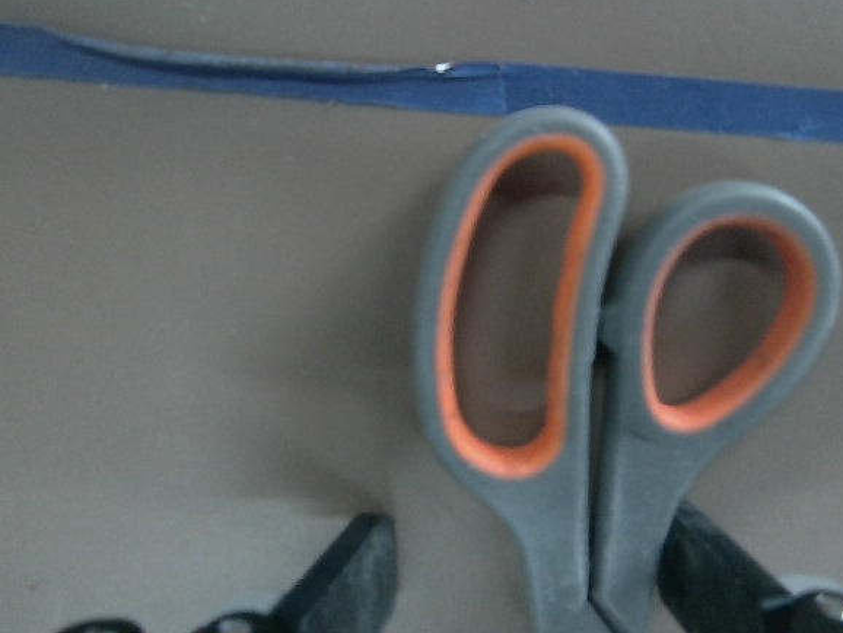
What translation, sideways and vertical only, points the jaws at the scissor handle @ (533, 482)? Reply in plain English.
That's 0.1 centimetres to the right and 2.2 centimetres up.

